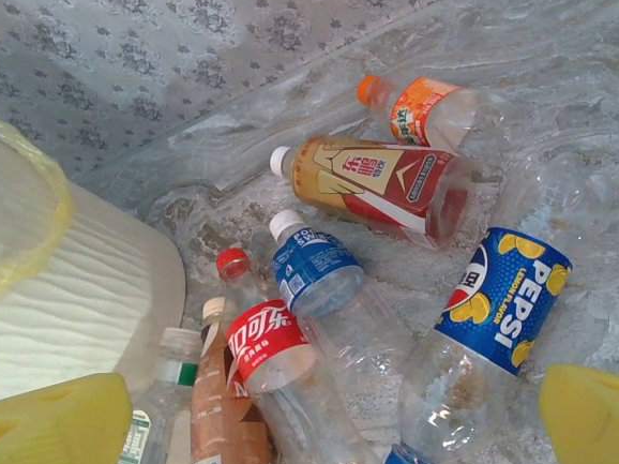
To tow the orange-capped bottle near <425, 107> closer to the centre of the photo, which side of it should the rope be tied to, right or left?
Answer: left
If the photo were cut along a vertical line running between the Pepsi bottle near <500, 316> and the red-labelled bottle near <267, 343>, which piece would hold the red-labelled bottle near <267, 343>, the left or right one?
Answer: left
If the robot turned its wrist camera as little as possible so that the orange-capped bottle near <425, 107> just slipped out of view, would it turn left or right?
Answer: left
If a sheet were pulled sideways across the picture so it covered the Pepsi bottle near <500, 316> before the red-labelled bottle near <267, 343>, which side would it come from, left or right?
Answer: right
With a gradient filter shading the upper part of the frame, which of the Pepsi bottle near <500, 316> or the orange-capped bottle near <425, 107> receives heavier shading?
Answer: the orange-capped bottle
